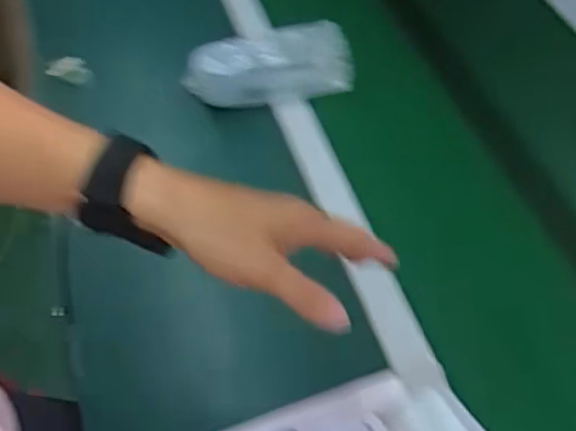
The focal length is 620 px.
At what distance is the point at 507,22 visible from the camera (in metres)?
0.751

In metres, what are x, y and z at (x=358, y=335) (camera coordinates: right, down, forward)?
(0.067, 0.115, 0.597)

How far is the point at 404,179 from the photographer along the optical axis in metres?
0.864

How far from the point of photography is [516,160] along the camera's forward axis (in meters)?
0.787

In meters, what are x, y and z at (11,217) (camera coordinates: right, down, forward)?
(-0.337, 0.002, 0.761)

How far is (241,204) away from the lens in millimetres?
377

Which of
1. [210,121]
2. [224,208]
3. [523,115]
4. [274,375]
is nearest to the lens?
[224,208]

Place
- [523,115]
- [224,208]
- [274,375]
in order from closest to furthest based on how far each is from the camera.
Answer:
[224,208] < [274,375] < [523,115]

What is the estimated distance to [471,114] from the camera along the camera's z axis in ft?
2.640

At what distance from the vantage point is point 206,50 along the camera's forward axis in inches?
31.73

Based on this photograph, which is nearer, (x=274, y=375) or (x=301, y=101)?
(x=274, y=375)

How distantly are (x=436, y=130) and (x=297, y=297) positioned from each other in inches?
20.47

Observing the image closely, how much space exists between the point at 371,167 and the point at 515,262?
0.230 m

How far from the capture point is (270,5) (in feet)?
4.888

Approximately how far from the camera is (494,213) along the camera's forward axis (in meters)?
0.808

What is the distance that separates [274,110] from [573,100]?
370 mm

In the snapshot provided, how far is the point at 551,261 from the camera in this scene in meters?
0.760

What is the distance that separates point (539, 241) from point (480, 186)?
0.335 ft

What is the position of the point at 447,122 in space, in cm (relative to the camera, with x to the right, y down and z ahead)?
(21.0, -12.3, 82.3)

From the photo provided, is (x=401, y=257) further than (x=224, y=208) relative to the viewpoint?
Yes

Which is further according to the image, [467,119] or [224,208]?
[467,119]

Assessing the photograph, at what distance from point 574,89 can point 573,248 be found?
19.1cm

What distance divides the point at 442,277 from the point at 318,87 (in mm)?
300
